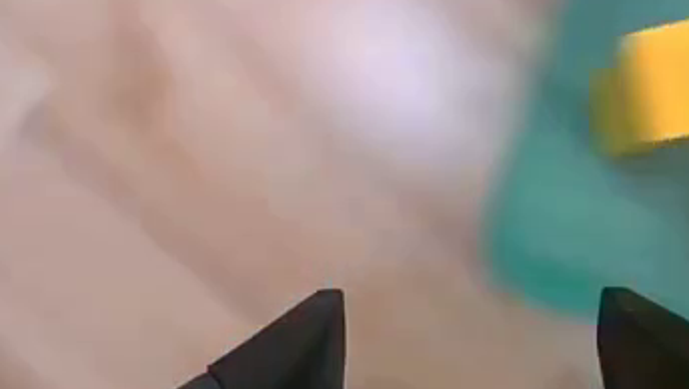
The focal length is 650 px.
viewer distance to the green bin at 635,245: 8.6 in
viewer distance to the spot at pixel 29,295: 9.9 in
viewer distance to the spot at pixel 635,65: 6.6 in
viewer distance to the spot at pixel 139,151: 9.7 in
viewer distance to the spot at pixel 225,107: 9.6 in
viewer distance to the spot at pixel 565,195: 8.8 in
